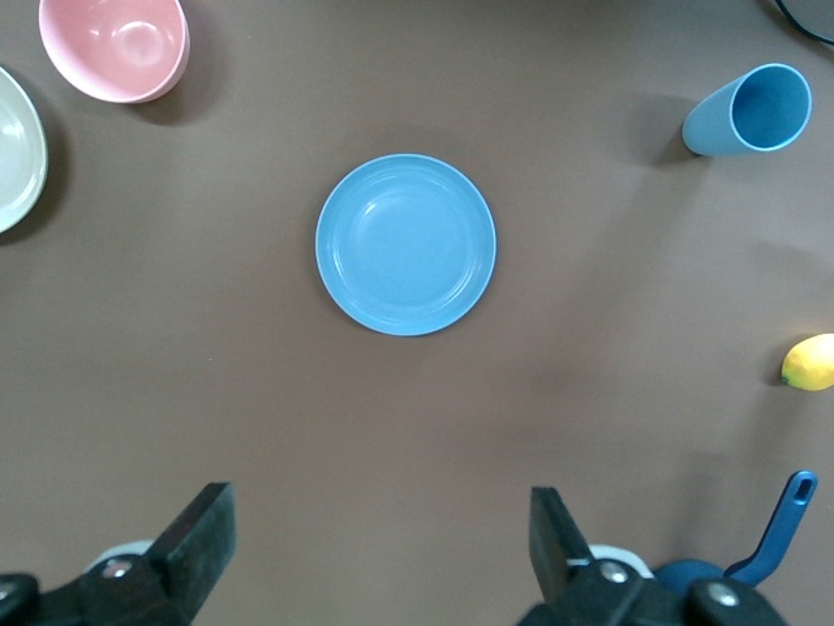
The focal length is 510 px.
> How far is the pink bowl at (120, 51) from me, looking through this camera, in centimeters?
52.7 centimeters.
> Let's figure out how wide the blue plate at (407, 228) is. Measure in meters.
0.201 meters.
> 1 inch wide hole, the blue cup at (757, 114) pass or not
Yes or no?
No.
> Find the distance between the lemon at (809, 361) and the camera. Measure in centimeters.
57.9 centimeters.
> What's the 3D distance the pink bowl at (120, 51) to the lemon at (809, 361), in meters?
0.838 meters.
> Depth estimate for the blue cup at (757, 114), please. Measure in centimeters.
52.4 centimeters.
